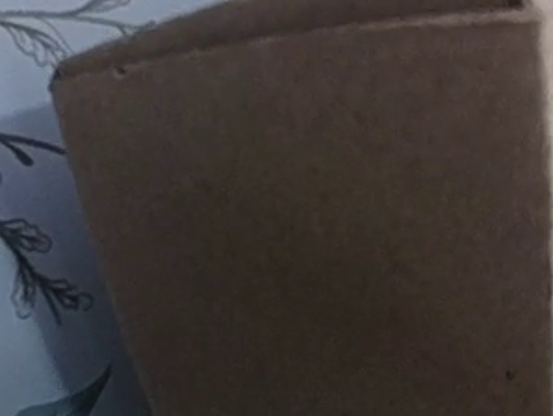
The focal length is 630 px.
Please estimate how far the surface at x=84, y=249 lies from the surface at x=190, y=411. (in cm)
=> 3.6 cm
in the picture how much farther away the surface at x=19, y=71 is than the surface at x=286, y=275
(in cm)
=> 3.0 cm
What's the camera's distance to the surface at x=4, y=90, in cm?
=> 9.9 cm
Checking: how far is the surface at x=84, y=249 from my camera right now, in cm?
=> 11.1 cm
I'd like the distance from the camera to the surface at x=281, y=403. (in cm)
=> 8.0 cm
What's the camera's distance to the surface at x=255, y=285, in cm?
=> 7.4 cm
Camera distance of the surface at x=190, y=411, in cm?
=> 9.5 cm
